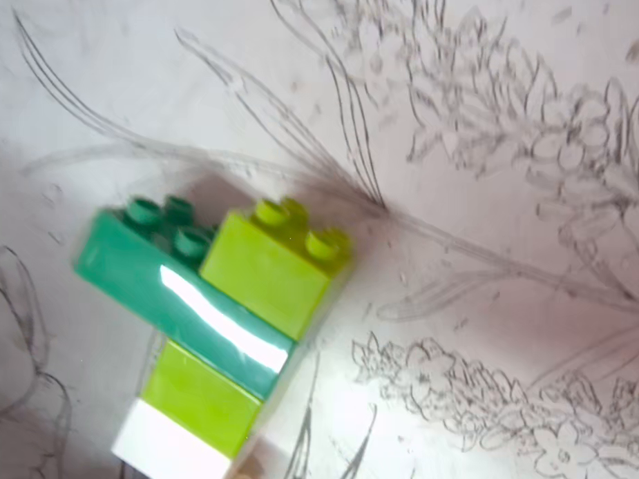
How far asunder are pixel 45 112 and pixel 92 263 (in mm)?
64

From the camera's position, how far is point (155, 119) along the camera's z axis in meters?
0.168

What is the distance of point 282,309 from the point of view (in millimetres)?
129

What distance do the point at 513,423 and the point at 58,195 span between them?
17.0 cm

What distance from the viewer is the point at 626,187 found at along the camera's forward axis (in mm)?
125

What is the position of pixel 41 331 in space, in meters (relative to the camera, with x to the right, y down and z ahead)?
(-0.097, 0.032, 0.190)

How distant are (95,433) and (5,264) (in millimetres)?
65

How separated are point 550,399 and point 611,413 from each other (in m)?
0.020

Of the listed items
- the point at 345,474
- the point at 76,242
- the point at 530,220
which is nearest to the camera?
the point at 530,220

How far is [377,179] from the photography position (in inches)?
5.80

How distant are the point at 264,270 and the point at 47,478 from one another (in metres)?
0.135

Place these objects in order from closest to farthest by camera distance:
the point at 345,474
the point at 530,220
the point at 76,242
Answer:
the point at 530,220 < the point at 345,474 < the point at 76,242

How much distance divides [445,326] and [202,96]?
10.4 centimetres

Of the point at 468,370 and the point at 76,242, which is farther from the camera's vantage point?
the point at 76,242

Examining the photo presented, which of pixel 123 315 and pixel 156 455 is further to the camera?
pixel 123 315

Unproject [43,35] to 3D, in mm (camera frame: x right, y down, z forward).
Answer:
(-86, -61, 176)

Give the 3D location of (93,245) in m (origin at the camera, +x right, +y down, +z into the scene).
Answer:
(-0.059, 0.002, 0.142)

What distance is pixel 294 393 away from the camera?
163 millimetres

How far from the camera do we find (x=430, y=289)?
0.477ft

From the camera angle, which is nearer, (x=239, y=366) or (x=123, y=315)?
(x=239, y=366)

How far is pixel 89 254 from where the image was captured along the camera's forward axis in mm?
143

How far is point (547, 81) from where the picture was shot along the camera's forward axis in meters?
0.129

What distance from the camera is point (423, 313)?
0.482ft
